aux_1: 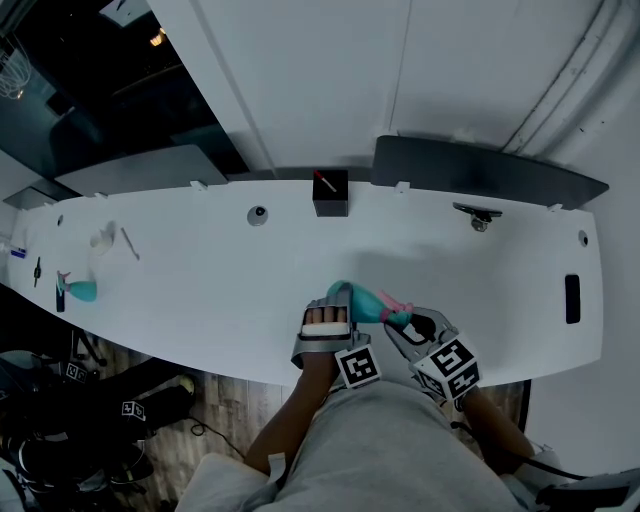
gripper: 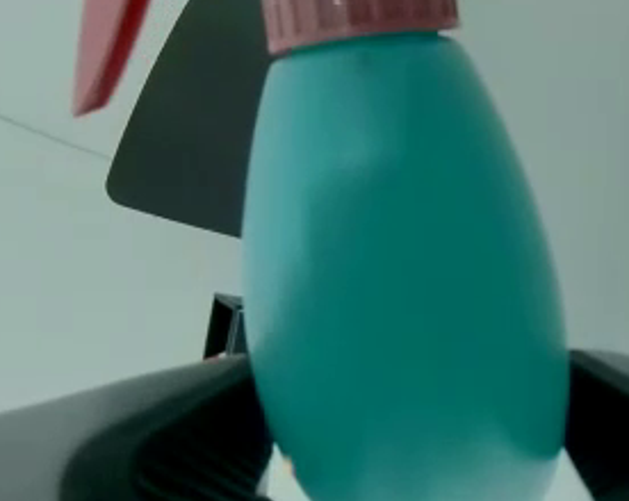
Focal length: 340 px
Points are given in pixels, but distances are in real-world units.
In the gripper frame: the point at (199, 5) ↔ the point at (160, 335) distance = 503mm
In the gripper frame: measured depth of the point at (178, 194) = 371mm
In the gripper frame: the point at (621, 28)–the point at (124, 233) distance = 694mm
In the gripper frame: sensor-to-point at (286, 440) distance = 72mm
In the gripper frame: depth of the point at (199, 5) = 346mm
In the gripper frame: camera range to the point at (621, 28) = 165mm
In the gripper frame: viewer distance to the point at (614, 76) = 170mm
